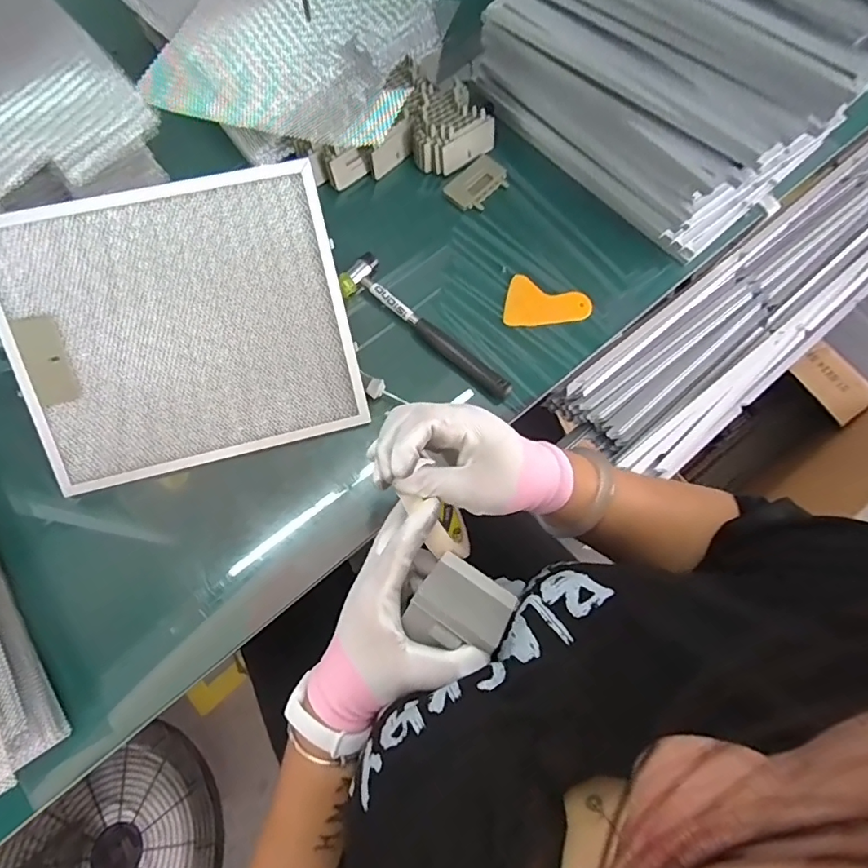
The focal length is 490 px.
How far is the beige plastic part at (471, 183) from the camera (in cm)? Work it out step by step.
Endpoints: (455, 205), (498, 163)
True size ≈ 8.0 cm
Size in pixels = sqrt((498 - 455)^2 + (205 - 163)^2) = 60 px
Depth = focal length * true size / size in pixels = 490 * 8.0 / 60 = 65.3 cm
